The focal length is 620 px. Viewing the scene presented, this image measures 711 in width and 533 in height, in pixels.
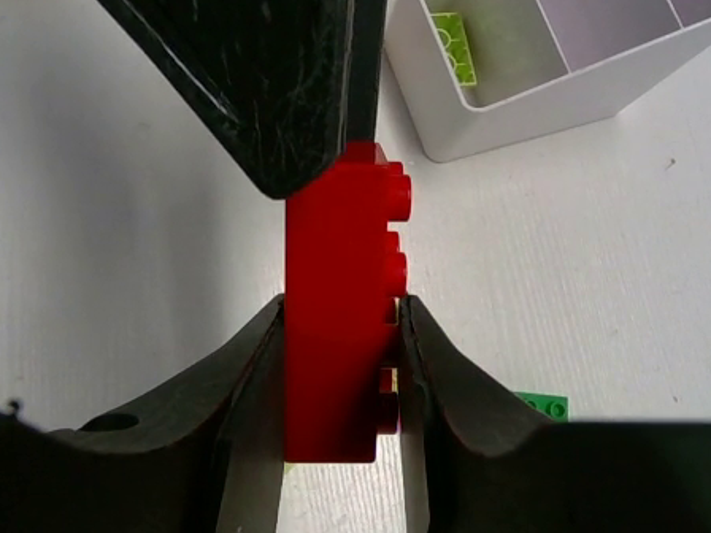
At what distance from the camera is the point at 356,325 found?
0.406ft

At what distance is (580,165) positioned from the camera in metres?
0.39

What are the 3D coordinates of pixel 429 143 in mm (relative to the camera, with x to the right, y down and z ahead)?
(43, -71, 357)

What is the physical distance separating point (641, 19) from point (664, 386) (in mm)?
208

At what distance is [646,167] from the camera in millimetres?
395

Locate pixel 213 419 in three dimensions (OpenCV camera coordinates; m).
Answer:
(-0.017, 0.019, 0.078)

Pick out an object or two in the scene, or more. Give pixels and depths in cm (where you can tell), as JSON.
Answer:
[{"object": "white tray", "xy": [532, 121], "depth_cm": 34.3}, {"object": "lime brick", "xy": [453, 45]}]

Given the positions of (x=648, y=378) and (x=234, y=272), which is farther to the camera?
(x=648, y=378)

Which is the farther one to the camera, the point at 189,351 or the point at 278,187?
the point at 189,351

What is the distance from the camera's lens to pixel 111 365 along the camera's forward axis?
1.033ft

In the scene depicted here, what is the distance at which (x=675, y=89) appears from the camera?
1.355ft

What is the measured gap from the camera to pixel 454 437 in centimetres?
6.9

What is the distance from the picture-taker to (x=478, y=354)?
13.73 inches

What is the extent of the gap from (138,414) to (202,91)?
0.04 meters

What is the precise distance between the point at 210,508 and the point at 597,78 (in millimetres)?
299

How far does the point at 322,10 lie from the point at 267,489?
0.08 meters

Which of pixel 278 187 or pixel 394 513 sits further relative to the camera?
pixel 394 513

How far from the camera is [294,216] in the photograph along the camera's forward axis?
11.9cm
